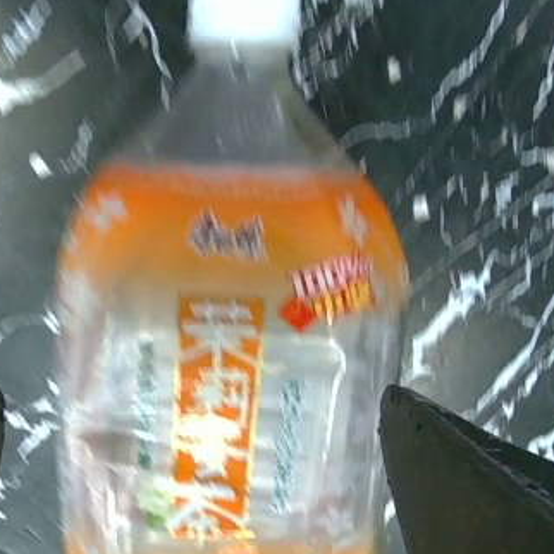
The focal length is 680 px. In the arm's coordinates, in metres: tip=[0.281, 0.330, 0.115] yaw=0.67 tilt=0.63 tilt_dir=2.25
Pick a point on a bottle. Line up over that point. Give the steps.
Bottle: pixel (234, 276)
Spot straight below the gripper: (195, 369)
Error right in the image ≈ 0.009 m
Error up in the image ≈ 0.025 m
Image right, in the arm's axes = (cos(yaw), sin(yaw)) = (cos(0.67), sin(0.67)) = (0.784, 0.621)
Image up, in the arm's axes = (-sin(yaw), cos(yaw)) = (-0.621, 0.784)
Move = error right · image right + error up · image up = 0.009 · (0.784, 0.621) + 0.025 · (-0.621, 0.784) = (-0.008, 0.025) m
Goal = tip + move = (0.281, 0.330) + (-0.008, 0.025) = (0.273, 0.355) m
Distance to move = √((-0.008)² + 0.025²) = 0.026 m
Already lined up (within 0.02 m)? 0.026 ≥ 0.02, so no
